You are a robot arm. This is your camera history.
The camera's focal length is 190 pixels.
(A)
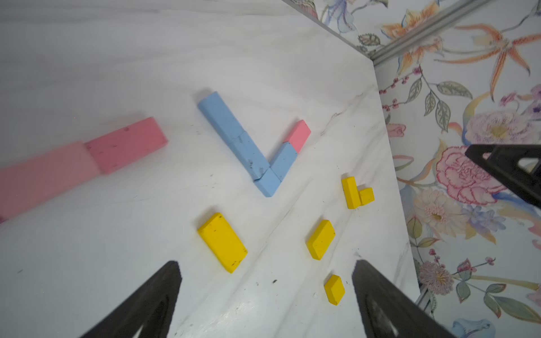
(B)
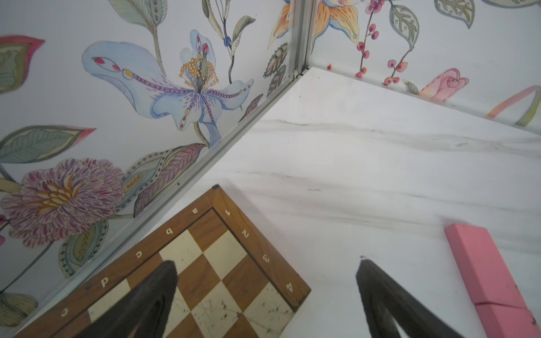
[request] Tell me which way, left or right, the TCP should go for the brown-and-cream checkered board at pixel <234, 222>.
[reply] Left.
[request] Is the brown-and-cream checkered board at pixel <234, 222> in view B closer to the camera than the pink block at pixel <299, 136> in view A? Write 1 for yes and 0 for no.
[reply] 1
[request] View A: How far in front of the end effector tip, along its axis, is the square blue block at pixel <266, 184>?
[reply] 0.165 m.
